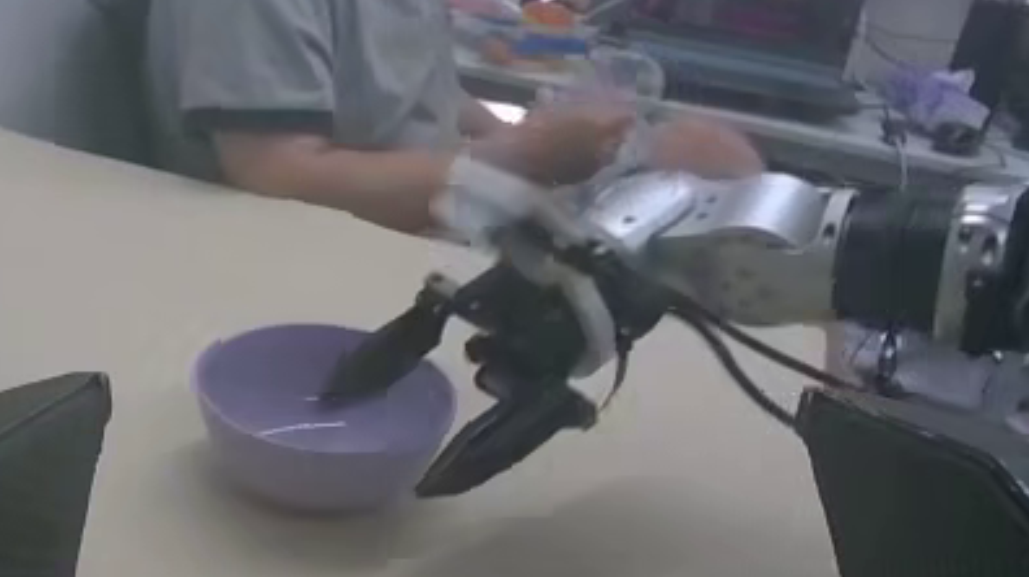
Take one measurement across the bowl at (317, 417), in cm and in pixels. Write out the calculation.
Actual size: about 12.0 cm
Opposite edges: (201, 417), (456, 417)
Size in pixels = 456 - 201 = 255 px
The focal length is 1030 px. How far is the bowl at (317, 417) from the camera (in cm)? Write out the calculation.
Depth = focal length * actual size / size in pixels = 1030 * 12.0 / 255 = 48.5 cm
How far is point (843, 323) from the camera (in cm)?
42.0
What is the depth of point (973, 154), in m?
1.280
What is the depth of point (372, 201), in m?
0.943
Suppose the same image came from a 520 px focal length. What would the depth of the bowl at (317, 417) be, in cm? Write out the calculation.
Depth = focal length * actual size / size in pixels = 520 * 12.0 / 255 = 24.5 cm
